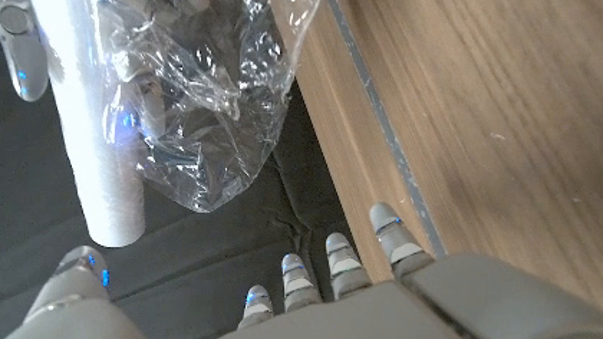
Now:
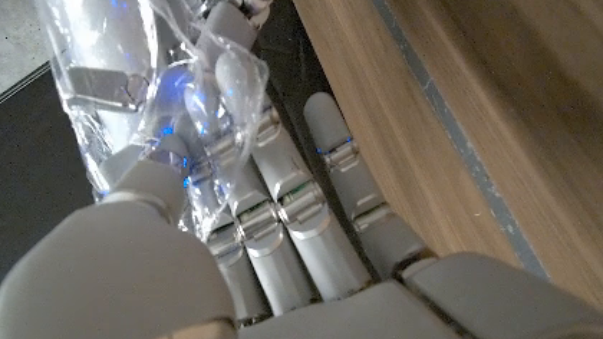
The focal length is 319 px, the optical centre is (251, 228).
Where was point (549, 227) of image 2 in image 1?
[447, 214]
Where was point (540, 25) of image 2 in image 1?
[441, 47]
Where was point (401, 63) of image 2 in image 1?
[348, 60]
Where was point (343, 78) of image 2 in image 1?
[306, 68]
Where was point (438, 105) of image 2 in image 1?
[375, 102]
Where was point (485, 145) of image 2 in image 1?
[407, 142]
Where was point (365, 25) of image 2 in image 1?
[321, 18]
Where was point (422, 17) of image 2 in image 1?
[364, 22]
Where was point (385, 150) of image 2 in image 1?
[337, 137]
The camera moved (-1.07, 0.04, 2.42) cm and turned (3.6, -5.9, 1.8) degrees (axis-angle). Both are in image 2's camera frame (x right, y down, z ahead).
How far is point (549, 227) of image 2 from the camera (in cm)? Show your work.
Same point in image 1: (447, 214)
Lens distortion: small
Without the rotation = (447, 214) rotated by (-3.6, 5.9, -1.8) degrees = (495, 227)
Shift in x = 495 - 549 = -54 px
Pixels from centre = 495 - 251 = 244 px
Depth = (focal length * move right - pixels from centre * move ahead) / shift = (319 * (-1.07) - 244 * 2.42) / (-54) = (-341.33 - 590.48) / (-54) = -931.81 / (-54) = 17.3 cm
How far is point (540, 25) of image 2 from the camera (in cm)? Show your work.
Same point in image 1: (441, 47)
Lens distortion: small, but non-square pixels can throw off triangulation
Estimated depth ~ 13.9 cm
